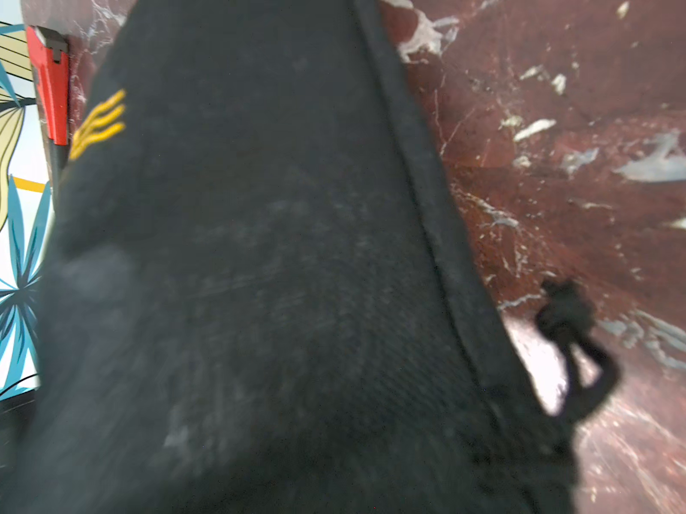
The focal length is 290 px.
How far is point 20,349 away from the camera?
1.762 ft

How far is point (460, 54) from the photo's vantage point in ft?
0.37

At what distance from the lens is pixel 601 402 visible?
0.11 meters

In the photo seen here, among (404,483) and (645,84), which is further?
(645,84)

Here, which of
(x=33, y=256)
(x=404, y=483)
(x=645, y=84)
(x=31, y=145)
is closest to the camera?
(x=404, y=483)

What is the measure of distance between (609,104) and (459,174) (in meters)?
0.05

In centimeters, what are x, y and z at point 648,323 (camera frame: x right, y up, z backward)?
(10.4, -2.1, -10.0)

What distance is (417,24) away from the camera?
4.69 inches

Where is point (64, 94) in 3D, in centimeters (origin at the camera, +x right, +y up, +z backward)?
(-32.6, 17.7, -32.9)

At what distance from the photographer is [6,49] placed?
406mm

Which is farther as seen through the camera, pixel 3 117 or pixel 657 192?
pixel 3 117

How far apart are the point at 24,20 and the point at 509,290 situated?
638 mm

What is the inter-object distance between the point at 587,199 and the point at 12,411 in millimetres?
490

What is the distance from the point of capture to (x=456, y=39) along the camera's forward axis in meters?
0.11

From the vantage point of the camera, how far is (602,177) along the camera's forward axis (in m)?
0.10

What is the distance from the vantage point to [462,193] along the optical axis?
12.3cm

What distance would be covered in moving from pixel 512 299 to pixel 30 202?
0.71 m

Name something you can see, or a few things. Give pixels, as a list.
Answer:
- pouch cloth (268,266)
